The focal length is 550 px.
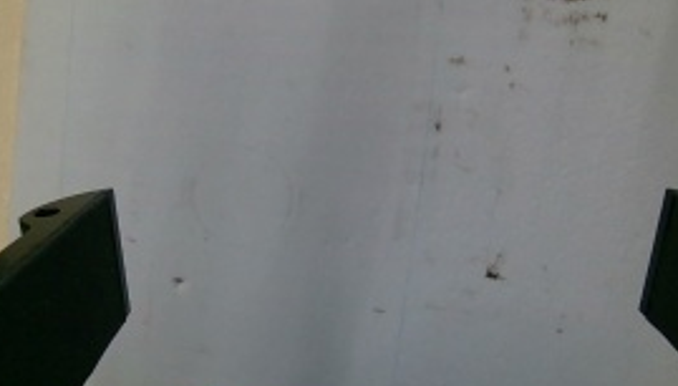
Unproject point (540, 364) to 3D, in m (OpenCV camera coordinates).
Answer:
(0.098, 0.084, 0.266)

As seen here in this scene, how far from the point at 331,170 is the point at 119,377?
151mm

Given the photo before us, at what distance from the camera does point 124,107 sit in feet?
0.884

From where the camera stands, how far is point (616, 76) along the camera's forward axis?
25.5 cm

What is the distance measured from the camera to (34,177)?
0.275 metres

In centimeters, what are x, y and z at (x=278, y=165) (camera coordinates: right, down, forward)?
(-2.9, -1.3, 26.6)

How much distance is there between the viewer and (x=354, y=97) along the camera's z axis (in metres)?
0.262

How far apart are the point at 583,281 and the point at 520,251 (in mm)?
34

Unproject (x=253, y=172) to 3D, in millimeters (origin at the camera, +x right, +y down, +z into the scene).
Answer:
(-42, -10, 267)

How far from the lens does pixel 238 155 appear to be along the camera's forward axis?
26.7 cm

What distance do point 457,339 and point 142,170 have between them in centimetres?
17.6

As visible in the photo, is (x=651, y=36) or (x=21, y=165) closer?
(x=651, y=36)

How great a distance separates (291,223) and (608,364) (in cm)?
16.9

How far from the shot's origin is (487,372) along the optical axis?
267 millimetres

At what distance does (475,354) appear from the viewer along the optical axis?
0.267m

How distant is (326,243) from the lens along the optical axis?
0.267 metres

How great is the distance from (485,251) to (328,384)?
10.2 centimetres

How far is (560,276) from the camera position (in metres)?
0.262

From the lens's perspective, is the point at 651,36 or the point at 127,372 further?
the point at 127,372

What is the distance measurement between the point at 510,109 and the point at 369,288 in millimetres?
109
